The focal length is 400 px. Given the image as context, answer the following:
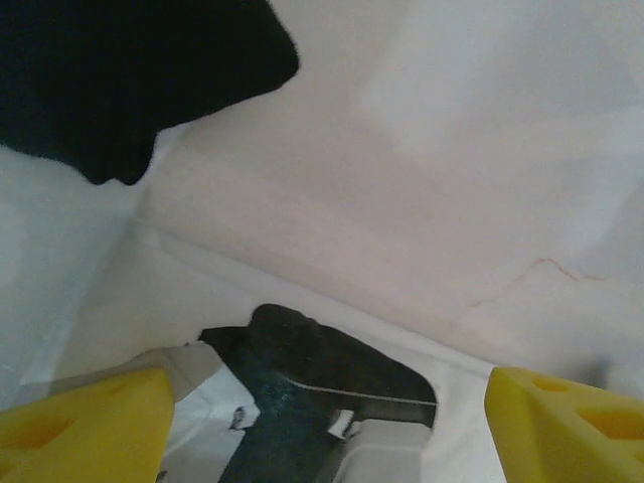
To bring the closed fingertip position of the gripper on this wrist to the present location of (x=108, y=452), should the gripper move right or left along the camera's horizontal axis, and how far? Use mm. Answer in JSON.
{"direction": "left", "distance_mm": 40}

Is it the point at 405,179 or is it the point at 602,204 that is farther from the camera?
the point at 602,204

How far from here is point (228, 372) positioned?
102 mm

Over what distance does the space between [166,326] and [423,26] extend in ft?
0.439

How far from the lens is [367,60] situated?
0.133 metres

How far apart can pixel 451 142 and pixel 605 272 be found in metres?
0.146

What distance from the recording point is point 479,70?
0.160 m

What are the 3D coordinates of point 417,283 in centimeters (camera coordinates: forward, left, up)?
(15.3, -3.7, -1.6)

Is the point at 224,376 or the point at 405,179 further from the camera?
the point at 405,179

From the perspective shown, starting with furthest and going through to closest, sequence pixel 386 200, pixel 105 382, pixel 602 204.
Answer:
pixel 602 204
pixel 386 200
pixel 105 382

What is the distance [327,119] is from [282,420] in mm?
91

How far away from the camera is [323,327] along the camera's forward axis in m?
0.125

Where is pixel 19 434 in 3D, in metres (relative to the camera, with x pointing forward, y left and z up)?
(0.068, 0.053, -0.034)

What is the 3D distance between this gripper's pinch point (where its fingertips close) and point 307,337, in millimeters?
27

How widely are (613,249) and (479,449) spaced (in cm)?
14.2

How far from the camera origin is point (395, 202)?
145 mm

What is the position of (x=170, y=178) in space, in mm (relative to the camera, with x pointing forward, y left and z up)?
(105, 41, 17)

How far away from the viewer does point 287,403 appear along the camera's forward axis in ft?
0.357

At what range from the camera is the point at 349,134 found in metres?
0.132

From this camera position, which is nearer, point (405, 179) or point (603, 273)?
point (405, 179)

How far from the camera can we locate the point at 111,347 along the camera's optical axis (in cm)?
10.2

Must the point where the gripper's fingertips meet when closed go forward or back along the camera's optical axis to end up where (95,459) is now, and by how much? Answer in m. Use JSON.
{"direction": "back", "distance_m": 0.028}

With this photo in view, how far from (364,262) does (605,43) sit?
0.601ft

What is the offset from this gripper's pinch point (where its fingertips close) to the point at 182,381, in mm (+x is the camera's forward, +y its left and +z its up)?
(4, 36, 0)

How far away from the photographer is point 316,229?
0.129m

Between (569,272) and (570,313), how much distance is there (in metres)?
0.023

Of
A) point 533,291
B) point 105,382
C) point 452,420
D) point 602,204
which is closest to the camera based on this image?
point 105,382
